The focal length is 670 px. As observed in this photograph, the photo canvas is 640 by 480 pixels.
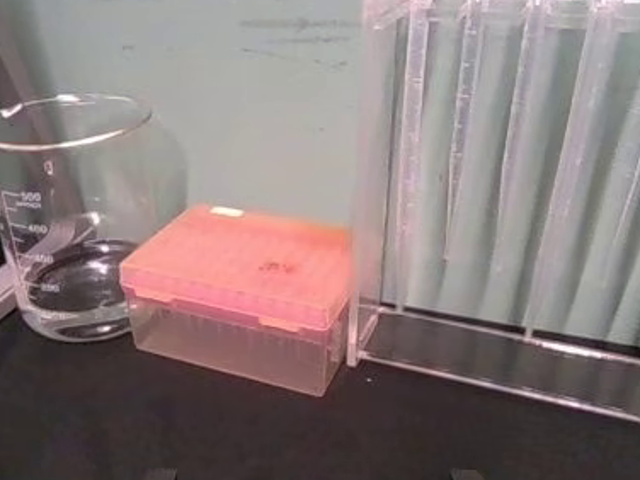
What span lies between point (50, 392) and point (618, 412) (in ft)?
0.914

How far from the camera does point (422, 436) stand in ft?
1.007

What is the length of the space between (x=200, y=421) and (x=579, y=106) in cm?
23.3

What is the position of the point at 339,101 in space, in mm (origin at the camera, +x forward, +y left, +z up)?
(365, -10, 74)

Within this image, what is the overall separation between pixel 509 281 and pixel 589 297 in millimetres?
42

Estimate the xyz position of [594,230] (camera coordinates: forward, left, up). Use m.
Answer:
(0.349, -0.139, 0.004)

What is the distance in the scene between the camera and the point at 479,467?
29.0 centimetres

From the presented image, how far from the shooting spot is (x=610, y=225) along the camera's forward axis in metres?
0.346

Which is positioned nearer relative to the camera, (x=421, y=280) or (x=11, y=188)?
(x=11, y=188)

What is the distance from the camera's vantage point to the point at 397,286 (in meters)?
0.391

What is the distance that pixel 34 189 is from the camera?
12.63 inches

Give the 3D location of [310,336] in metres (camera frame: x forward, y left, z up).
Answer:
(0.314, 0.005, -0.046)

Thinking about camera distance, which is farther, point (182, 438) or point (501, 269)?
point (501, 269)

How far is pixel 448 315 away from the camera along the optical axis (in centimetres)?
39.4

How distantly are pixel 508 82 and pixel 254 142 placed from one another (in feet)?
0.471

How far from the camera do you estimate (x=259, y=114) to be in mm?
384

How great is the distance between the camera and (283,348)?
323 millimetres

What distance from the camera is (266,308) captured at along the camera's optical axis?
0.318 metres

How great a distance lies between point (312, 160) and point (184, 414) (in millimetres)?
159

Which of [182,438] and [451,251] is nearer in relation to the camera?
[182,438]

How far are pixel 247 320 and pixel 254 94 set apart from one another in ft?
0.436
